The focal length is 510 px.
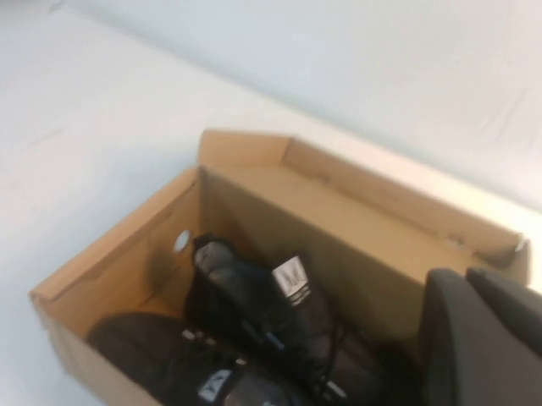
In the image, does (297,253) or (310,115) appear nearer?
(297,253)

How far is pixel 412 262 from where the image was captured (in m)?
0.495

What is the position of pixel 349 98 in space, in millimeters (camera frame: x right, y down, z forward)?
(130, -168, 777)

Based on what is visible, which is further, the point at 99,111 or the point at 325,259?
the point at 99,111

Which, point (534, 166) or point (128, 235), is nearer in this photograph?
point (128, 235)

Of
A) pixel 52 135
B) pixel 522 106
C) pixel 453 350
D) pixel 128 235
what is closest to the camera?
pixel 453 350

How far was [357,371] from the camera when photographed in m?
0.450

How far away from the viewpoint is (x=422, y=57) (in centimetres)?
66.1

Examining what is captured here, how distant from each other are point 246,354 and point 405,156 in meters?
0.419

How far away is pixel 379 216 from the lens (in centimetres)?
63.8

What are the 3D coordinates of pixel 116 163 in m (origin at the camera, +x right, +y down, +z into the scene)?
(-0.218, -0.067, 0.758)

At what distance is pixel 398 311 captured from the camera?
18.62 inches

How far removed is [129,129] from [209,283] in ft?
1.371

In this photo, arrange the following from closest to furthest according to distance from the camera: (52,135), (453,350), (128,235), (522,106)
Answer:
(453,350), (128,235), (522,106), (52,135)

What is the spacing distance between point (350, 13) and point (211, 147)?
30.1cm

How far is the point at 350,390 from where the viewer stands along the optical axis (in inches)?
17.44

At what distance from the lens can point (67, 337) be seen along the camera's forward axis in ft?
1.371

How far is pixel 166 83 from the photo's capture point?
920mm

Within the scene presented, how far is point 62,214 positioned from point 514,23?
0.595 meters

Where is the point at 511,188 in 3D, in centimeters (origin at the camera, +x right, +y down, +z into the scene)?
(33.1, -2.7, 68.5)

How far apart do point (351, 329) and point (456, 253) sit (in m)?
0.212

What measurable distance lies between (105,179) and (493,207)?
543 millimetres

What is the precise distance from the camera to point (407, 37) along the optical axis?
2.157 feet
